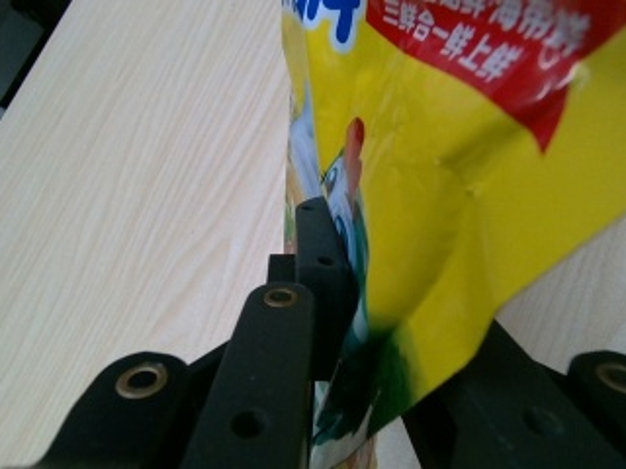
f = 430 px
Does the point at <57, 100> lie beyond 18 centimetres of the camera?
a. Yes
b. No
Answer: a. Yes
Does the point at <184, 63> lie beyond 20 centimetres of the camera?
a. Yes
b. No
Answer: a. Yes
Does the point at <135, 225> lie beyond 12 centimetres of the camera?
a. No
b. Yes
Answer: b. Yes
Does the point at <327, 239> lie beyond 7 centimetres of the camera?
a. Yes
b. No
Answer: a. Yes
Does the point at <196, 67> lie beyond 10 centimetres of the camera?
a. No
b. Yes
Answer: b. Yes
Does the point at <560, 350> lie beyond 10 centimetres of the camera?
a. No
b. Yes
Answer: b. Yes
